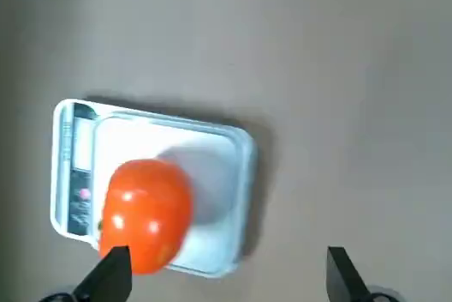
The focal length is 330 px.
In camera coordinates, the dark control strip at (x=80, y=168) has a depth of 12.9 inches.
Distance from the fingertips to the small flat scale at (x=210, y=249): 6.4 inches.
For the TCP to aim directly at the dark control strip at (x=80, y=168), the required in-plane correction is 6.3 inches to the left and 0.0 inches up.
